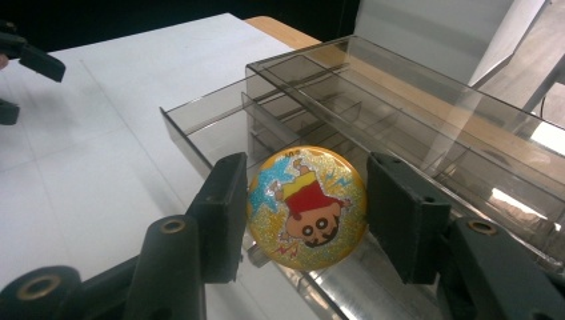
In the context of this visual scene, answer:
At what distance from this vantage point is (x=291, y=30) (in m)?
0.601

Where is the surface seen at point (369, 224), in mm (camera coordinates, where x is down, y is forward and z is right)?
(21, 92, 28)

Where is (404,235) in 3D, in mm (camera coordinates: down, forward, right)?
(19, 74, 31)

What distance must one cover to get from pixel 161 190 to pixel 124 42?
1.111 feet

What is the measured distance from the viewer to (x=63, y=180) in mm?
273

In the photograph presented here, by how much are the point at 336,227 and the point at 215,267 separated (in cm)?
3.6

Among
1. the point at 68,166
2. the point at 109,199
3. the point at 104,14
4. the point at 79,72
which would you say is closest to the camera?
the point at 109,199

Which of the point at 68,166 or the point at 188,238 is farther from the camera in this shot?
the point at 68,166

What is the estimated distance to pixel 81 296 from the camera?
56mm

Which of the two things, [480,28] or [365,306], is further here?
[480,28]

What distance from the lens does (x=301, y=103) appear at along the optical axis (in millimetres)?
195

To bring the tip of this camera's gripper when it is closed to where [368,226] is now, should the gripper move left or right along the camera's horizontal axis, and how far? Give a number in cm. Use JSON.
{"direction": "right", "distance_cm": 1.9}

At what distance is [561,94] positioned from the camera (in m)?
1.847

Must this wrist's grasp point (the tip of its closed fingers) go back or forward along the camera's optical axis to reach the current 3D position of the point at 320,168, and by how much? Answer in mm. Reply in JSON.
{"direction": "back", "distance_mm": 24}

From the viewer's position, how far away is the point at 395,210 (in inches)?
3.07

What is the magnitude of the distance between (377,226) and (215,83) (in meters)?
0.366

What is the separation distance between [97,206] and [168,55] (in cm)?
28.8

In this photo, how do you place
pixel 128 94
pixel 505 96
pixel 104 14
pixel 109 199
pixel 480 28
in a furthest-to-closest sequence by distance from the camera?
pixel 505 96 → pixel 480 28 → pixel 104 14 → pixel 128 94 → pixel 109 199

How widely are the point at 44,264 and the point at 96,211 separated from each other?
0.168 feet

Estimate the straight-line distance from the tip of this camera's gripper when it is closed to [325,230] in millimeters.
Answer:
31

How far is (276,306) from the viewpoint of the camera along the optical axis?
20.4 centimetres

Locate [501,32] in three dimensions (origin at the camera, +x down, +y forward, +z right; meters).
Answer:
(-0.647, 1.464, 1.119)

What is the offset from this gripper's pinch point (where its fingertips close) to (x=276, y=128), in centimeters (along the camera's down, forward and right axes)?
(-3.0, 10.3, -1.3)

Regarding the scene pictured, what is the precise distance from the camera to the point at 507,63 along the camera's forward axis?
6.997 ft

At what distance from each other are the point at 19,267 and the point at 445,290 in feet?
0.920

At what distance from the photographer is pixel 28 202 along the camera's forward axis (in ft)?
0.832

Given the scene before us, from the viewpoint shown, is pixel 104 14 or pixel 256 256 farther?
pixel 104 14
